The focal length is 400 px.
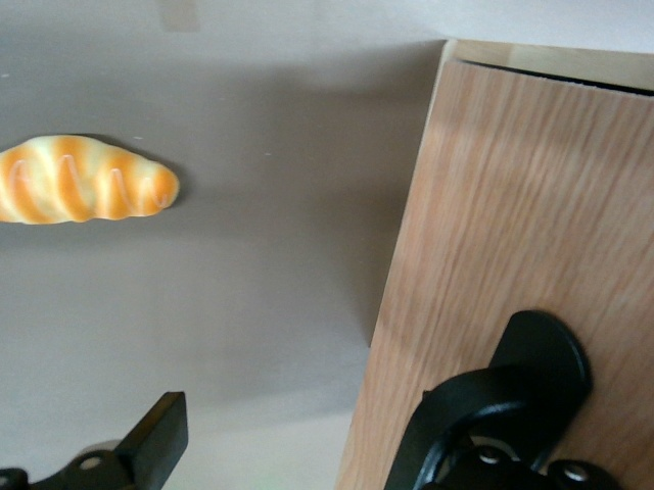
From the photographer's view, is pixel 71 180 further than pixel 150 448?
Yes

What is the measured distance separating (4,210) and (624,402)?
1.202 ft

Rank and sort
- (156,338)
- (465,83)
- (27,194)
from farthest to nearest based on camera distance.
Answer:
(156,338) → (465,83) → (27,194)

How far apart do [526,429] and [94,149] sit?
308mm

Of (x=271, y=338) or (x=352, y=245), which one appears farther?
(x=271, y=338)

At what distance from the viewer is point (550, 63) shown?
22.4 cm

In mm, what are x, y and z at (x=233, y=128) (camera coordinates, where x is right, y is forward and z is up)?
(-75, 308, 96)

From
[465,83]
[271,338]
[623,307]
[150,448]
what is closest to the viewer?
[150,448]

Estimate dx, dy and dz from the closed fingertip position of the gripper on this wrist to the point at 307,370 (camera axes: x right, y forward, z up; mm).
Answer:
(-15, 296, -86)

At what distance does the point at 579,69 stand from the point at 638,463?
18.6 cm

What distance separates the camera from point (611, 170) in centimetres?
18.3

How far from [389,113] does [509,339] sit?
0.684 feet

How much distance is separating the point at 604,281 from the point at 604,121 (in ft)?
0.25

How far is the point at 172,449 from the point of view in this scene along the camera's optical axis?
134 millimetres

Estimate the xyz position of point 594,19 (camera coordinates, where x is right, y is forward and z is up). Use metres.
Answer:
(0.230, 0.344, 0.202)

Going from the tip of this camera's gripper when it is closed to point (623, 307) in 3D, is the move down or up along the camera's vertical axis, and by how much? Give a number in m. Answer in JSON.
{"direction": "up", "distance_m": 0.028}

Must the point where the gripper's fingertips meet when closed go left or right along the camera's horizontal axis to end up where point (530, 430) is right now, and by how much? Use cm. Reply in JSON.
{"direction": "right", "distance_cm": 10.6}

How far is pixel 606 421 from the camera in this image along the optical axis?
17.2 cm

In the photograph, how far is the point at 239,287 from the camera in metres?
0.38

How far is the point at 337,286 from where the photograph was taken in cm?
41.1

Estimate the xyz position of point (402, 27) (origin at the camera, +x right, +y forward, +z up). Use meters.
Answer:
(0.056, 0.305, 0.173)

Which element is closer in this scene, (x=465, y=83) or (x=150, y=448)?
(x=150, y=448)

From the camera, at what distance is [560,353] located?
18.5 centimetres

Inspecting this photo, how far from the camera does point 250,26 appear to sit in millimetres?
278

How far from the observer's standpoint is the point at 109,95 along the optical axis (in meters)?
0.28

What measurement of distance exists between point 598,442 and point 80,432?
466 mm

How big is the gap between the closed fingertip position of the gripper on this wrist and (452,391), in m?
0.07
